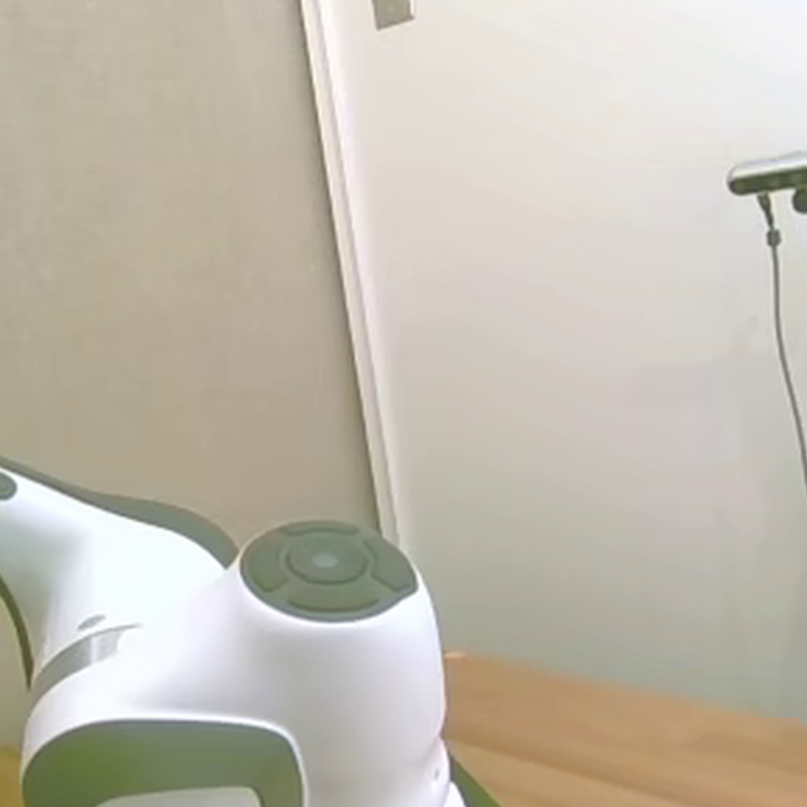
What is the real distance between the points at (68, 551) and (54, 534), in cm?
1.0
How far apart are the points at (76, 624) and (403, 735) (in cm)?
14.8
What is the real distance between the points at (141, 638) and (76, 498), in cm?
10.4
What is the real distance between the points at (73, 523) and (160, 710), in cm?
12.3
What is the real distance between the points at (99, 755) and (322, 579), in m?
0.107
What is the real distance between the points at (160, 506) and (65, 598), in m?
0.067
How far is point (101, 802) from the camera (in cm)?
41.7
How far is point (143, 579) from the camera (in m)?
0.485
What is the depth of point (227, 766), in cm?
42.0
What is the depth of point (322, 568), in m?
0.432
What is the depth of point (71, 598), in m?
0.485
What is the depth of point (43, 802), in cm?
42.5
